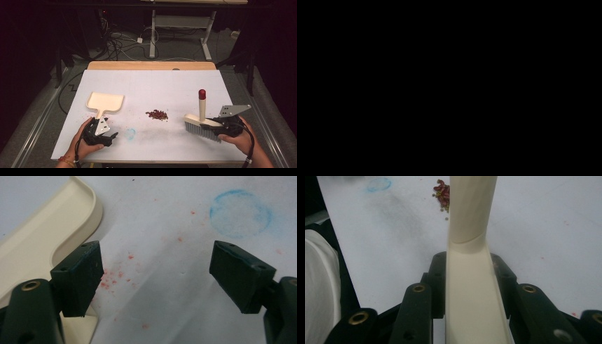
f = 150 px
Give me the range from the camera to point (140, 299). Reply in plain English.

The depth is 12.0 cm.

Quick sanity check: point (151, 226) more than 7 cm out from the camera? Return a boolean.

True

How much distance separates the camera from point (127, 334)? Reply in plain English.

About 11.3 cm from the camera.

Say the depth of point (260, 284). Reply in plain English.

6.8 cm or so.

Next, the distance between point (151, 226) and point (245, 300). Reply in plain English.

That's roughly 9.7 cm.

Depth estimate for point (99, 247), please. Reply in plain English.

Around 10.2 cm.

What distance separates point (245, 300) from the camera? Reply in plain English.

Close to 7.4 cm.

